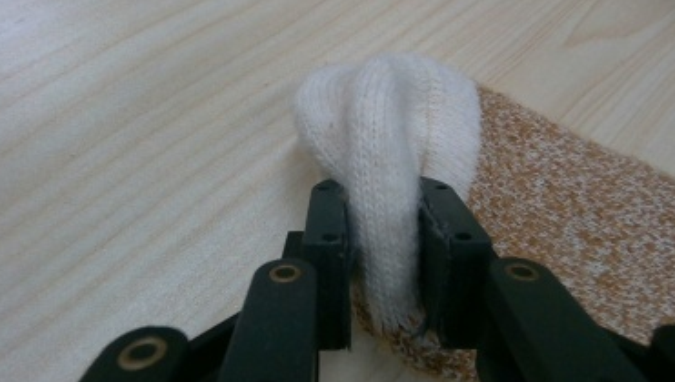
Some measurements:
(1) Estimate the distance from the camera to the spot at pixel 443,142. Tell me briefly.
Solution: Approximately 10.7cm.
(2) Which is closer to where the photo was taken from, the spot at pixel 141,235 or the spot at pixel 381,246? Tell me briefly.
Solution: The spot at pixel 381,246 sits closer.
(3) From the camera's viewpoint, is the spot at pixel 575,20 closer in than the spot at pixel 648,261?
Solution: no
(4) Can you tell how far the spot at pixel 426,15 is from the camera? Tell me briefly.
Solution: 17.0cm or so.
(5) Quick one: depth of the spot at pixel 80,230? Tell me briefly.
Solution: Close to 11.8cm.
